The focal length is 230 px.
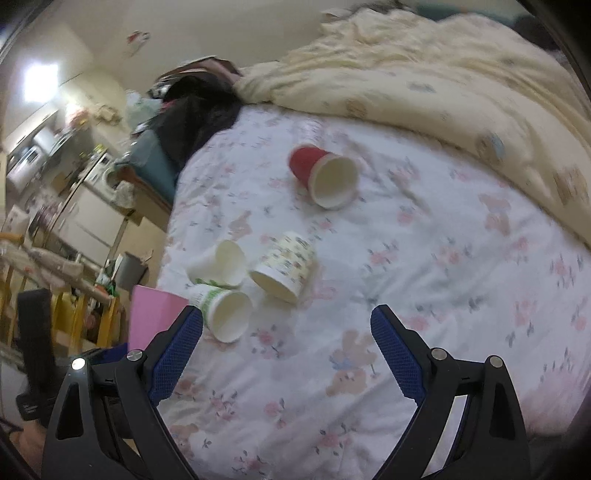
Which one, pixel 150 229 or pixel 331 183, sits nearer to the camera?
pixel 331 183

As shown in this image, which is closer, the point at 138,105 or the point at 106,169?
the point at 138,105

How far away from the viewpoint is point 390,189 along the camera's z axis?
317 mm

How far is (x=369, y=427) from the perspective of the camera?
0.165 m

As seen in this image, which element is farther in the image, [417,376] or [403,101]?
[403,101]

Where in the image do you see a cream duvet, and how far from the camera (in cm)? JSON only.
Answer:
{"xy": [425, 74], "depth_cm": 31.8}

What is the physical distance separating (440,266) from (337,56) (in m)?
0.733

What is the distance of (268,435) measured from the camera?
196 mm

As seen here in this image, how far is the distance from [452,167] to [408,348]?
326mm

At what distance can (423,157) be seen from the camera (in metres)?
0.302

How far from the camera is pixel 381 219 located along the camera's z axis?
30.1 centimetres

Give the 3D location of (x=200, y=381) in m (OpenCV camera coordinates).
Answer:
(-0.128, 0.202, 0.278)

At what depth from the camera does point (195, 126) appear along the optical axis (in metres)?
0.820

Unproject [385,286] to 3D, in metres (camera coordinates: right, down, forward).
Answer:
(0.119, 0.049, 0.251)

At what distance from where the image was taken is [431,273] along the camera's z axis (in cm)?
22.8

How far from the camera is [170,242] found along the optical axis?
49.4cm

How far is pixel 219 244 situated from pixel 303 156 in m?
0.197

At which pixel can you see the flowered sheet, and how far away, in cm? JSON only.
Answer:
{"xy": [406, 295], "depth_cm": 23.2}

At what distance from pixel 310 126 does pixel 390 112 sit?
0.166m
